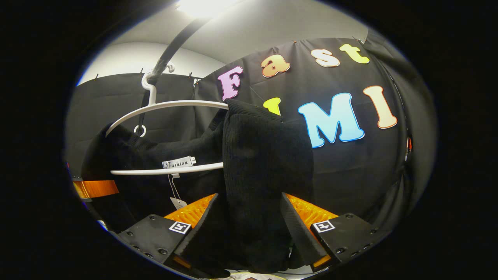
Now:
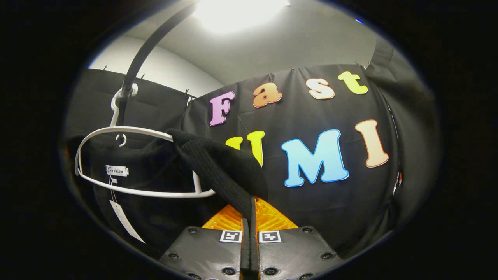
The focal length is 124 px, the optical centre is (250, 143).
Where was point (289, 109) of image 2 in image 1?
[299, 76]
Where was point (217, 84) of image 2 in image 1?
[219, 64]
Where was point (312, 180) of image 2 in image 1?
[331, 140]
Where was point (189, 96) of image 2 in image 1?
[194, 78]
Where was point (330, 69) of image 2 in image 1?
[330, 42]
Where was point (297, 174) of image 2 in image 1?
[317, 135]
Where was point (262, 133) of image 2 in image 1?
[278, 99]
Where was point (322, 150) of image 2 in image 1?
[337, 111]
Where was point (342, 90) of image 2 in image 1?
[346, 59]
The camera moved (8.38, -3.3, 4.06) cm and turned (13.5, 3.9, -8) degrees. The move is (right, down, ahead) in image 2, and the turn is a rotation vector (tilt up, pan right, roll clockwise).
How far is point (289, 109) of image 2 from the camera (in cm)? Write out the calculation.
Match in image 1: (299, 76)
Lens distortion: too large to triangulate
Depth ~ 72.6 cm
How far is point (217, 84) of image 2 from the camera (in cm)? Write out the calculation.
Match in image 1: (219, 64)
Lens distortion: too large to triangulate
Depth ~ 240.0 cm
